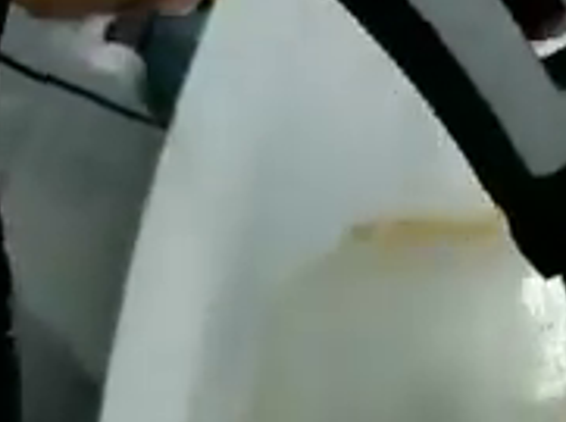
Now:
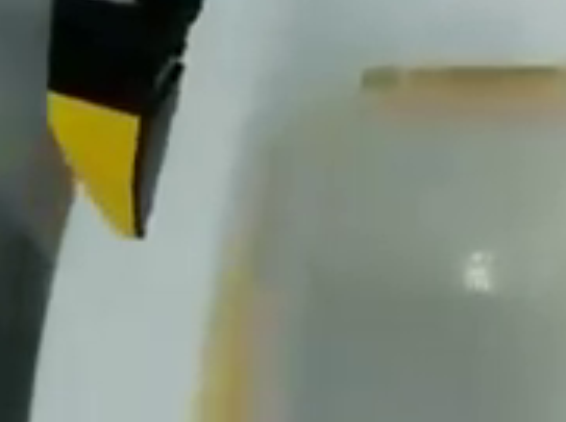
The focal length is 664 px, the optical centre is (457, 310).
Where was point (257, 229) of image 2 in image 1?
[262, 375]
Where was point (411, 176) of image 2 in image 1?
[391, 321]
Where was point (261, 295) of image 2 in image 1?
out of view
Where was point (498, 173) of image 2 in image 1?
[467, 312]
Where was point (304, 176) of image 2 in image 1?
[301, 326]
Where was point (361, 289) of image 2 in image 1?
out of view
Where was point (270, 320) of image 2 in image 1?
out of view
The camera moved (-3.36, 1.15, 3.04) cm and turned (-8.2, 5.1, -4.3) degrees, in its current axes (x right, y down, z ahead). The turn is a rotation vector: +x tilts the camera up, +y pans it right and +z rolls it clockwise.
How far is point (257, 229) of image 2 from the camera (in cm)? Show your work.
In image 1: (262, 375)
Lens distortion: too large to triangulate
Estimated depth ≈ 23.3 cm
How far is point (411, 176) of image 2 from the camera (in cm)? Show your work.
In image 1: (391, 321)
Lens distortion: small
Corrected for the turn = (391, 321) rotated by (8.2, -5.1, 4.3) degrees = (333, 218)
Shift in x = 333 - 411 = -78 px
Pixels from centre = 333 - 457 = -124 px
Depth = (focal length * move right - pixels from centre * move ahead) / shift = (664 * (-3.36) - (-124) * 3.04) / (-78) = (-2231.04 - (-376.96)) / (-78) = -1854.08 / (-78) = 23.8 cm
